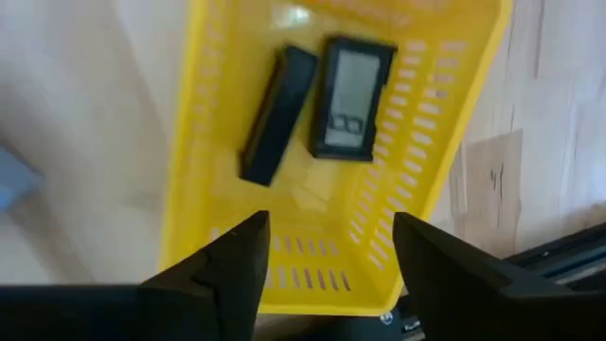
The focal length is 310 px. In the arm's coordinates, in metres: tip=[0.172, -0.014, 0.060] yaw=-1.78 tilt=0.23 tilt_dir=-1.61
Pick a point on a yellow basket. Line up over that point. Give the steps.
Yellow basket: pixel (331, 200)
Going straight down, the gripper lands at: (293, 164)
Offset right in the picture ≈ 0.024 m
Offset up in the picture ≈ -0.026 m
Picture right, in the arm's axes = (cos(yaw), sin(yaw)) = (cos(-1.78), sin(-1.78)) = (-0.208, -0.978)
Picture up, in the arm's axes = (-sin(yaw), cos(yaw)) = (0.978, -0.208)
Move = offset right · picture right + offset up · picture up = 0.024 · (-0.208, -0.978) + (-0.026) · (0.978, -0.208) = (-0.030, -0.018) m
New position = tip + move = (0.172, -0.014) + (-0.030, -0.018) = (0.142, -0.032) m
Distance to move = √((-0.030)² + (-0.018)²) = 0.035 m
Lined up before the move (within 0.02 m)? 0.035 ≥ 0.02, so no
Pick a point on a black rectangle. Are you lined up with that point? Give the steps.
Black rectangle: pixel (297, 62)
Going straight down, the gripper lands at: (293, 164)
Offset right in the picture ≈ -0.005 m
Offset up in the picture ≈ 0.054 m
Picture right, in the arm's axes = (cos(yaw), sin(yaw)) = (cos(-1.78), sin(-1.78)) = (-0.208, -0.978)
Picture up, in the arm's axes = (-sin(yaw), cos(yaw)) = (0.978, -0.208)
Move = offset right · picture right + offset up · picture up = -0.005 · (-0.208, -0.978) + 0.054 · (0.978, -0.208) = (0.054, -0.006) m
New position = tip + move = (0.172, -0.014) + (0.054, -0.006) = (0.226, -0.020) m
Distance to move = √(0.054² + (-0.006)²) = 0.054 m
Lined up (within 0.02 m)? 0.054 ≥ 0.02, so no
